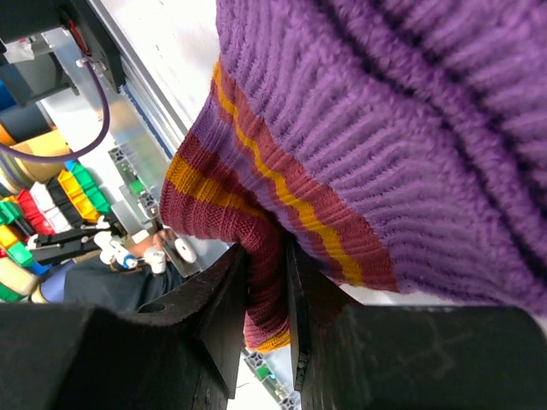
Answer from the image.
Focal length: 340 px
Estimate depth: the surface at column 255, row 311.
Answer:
13.6 cm.
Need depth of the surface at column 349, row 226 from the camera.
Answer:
9.5 cm.
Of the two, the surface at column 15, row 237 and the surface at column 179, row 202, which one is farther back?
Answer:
The surface at column 15, row 237.
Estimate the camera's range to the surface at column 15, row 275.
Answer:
188.3 cm.
